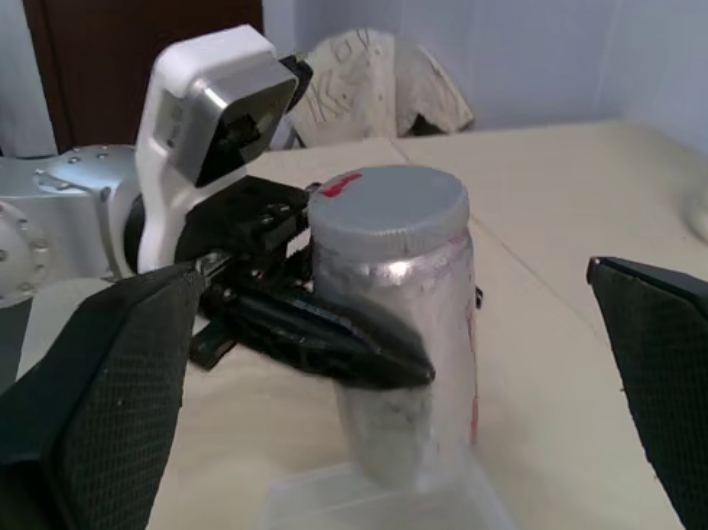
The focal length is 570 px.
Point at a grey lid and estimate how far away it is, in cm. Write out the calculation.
Pixel: (377, 214)
Edge pixels: (309, 213), (468, 213)
Span in the image = 468 − 309 = 159 px
Real span ≈ 4.9 cm
Distance from the camera = focal length × real span ÷ span in the image = 570 × 4.9 ÷ 159 = 17.6 cm
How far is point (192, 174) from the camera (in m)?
0.18
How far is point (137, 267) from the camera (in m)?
0.22
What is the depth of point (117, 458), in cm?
6.7
